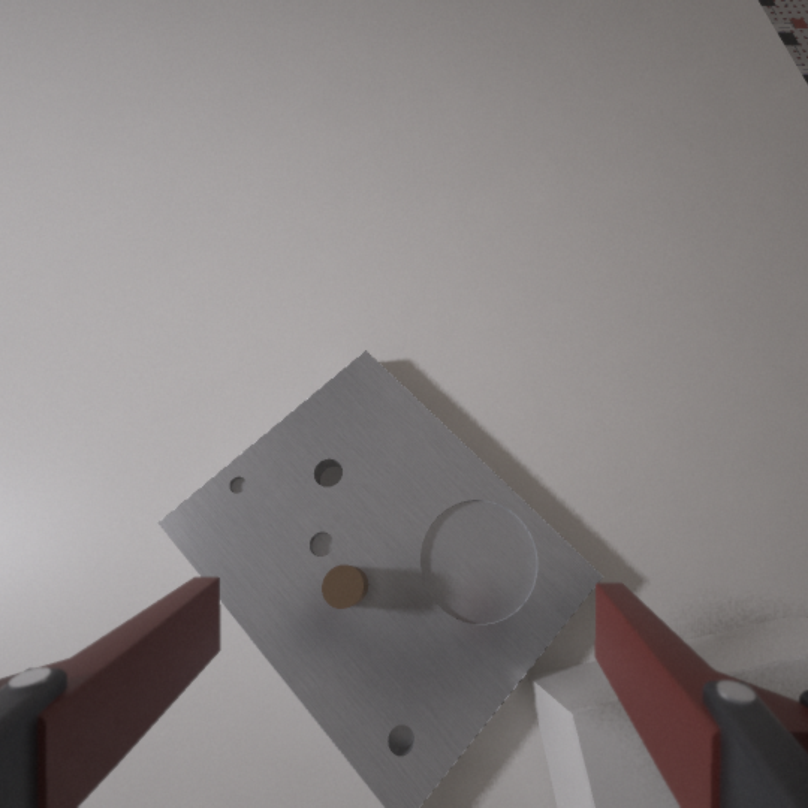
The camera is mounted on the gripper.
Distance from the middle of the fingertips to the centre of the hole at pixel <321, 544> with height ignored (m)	0.046 m
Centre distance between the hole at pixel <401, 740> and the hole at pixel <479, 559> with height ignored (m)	0.075 m
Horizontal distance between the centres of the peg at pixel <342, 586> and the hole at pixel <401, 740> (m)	0.061 m
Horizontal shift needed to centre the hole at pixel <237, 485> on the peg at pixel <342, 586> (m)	0.069 m
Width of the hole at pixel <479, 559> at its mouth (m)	0.053 m
